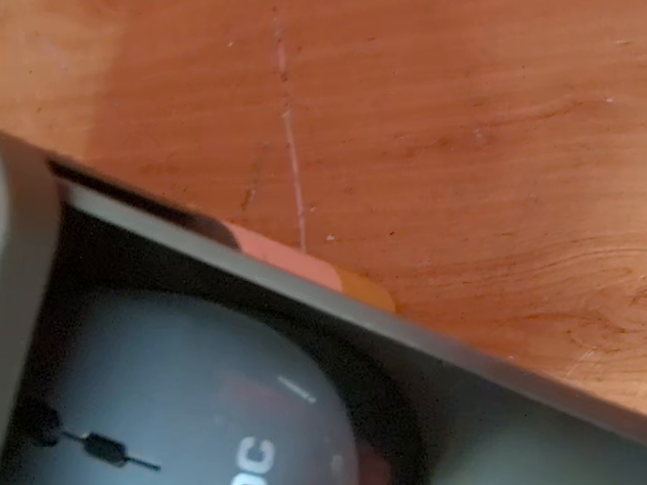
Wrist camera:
Between the dark grey mouse seen at (195,459) and the surface at (237,83), what's the distance? No need to be exact.
26 centimetres
Give the depth of the dark grey mouse seen at (195,459) relative to the camera. No need to be exact.
12 centimetres
What depth does the camera see the surface at (596,26) at? No need to be exact.
28 centimetres
Tell me the distance from the camera to the surface at (469,241). No need to be exact.
29 centimetres
From this vantage point, how far off is the surface at (585,158)? No need to be exact.
28 centimetres
Can you see whether the surface at (237,83) or the surface at (413,185) is farther from the camera?
the surface at (237,83)
